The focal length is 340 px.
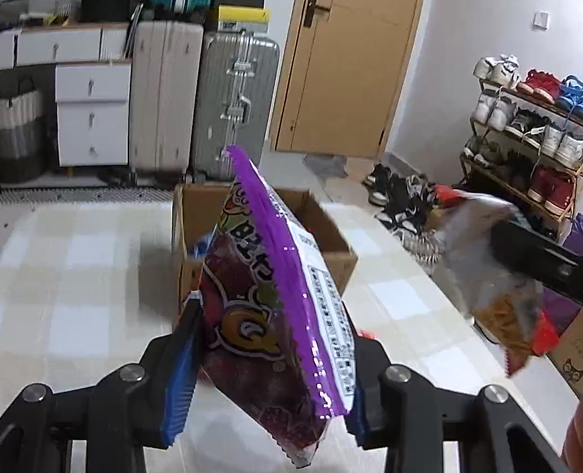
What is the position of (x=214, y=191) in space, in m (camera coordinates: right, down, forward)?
(-0.129, -0.076, 0.560)

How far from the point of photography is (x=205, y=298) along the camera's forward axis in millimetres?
103

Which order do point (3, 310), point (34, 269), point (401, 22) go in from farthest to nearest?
point (401, 22), point (34, 269), point (3, 310)

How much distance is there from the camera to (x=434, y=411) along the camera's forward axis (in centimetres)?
6.8

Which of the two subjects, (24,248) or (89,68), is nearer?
(24,248)

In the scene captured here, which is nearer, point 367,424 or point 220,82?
point 367,424

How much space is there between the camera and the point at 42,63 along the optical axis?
3.868ft

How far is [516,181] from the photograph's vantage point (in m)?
1.597

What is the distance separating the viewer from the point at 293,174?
2218 millimetres

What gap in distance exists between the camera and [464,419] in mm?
70

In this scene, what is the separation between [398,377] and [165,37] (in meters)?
1.702

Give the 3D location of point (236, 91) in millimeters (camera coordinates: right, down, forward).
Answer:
(-273, -739, 1594)

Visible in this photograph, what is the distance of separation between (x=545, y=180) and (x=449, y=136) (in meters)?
1.107

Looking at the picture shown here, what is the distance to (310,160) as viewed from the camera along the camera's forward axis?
8.236ft

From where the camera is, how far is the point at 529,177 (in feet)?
5.078

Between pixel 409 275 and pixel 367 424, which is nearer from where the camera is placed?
pixel 367 424

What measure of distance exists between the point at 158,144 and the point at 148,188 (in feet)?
0.807

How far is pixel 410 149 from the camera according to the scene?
283.5 centimetres

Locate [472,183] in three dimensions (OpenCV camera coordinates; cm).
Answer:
(118.5, -33.3, 196.7)

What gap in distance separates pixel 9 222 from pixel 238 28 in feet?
4.984

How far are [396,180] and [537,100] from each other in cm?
113.3

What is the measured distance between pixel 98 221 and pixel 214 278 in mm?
615

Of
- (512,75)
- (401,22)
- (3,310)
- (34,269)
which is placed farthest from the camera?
(401,22)
